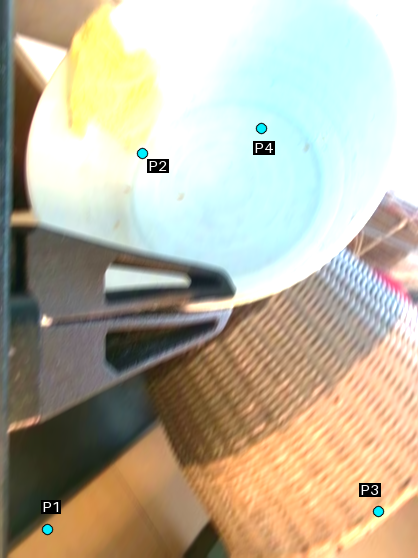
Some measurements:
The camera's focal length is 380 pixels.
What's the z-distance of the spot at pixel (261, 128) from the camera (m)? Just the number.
0.169
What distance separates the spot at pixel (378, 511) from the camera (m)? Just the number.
0.384
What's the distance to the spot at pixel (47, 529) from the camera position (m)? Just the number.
0.555
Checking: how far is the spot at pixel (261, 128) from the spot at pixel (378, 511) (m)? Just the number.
0.404
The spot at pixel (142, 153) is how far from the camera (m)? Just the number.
0.187
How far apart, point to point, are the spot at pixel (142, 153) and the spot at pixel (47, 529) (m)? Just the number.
0.607
